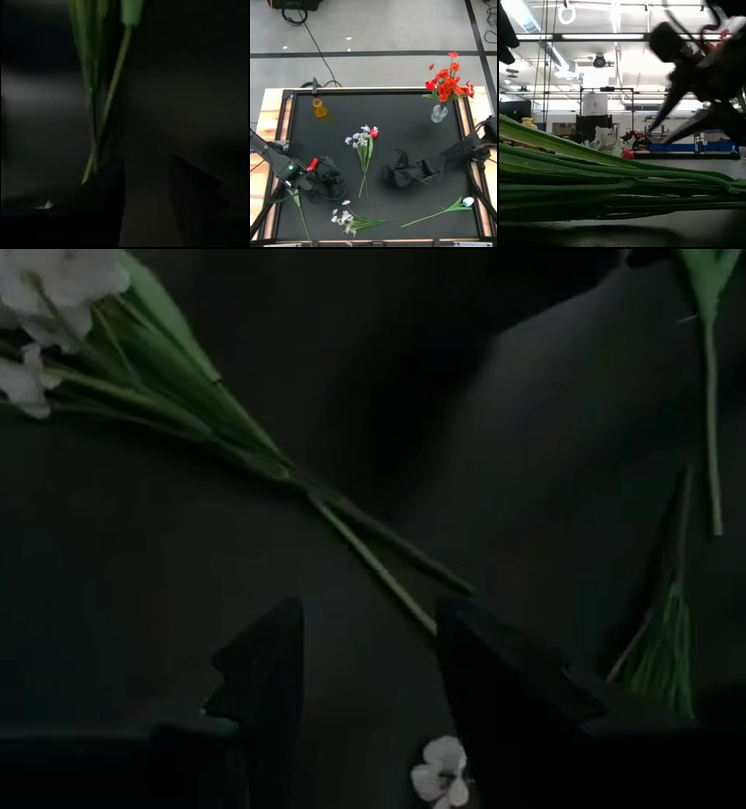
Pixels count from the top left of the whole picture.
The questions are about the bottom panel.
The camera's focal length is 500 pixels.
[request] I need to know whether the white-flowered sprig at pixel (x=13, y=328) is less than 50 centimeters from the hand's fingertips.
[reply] Yes
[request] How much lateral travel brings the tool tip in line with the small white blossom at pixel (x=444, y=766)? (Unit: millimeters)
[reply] Right by 45 millimeters
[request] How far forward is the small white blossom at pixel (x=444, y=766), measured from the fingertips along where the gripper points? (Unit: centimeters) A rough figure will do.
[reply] 9 centimeters
